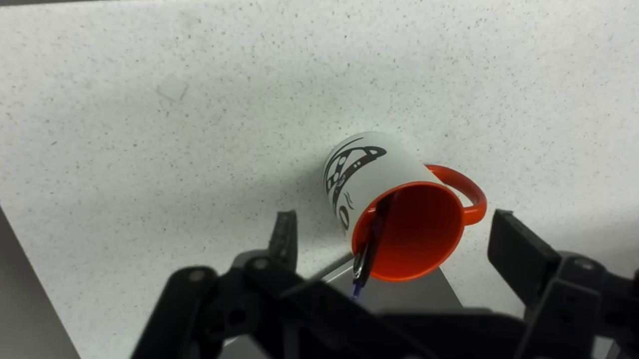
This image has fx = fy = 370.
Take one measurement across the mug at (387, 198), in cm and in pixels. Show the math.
Real span ≈ 12.4 cm
Edges: (333, 150), (450, 253)
Span in the image = √((450 − 333)² + (253 − 150)²) = 156 px
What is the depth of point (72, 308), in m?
0.337
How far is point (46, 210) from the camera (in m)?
0.292
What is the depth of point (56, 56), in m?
0.247
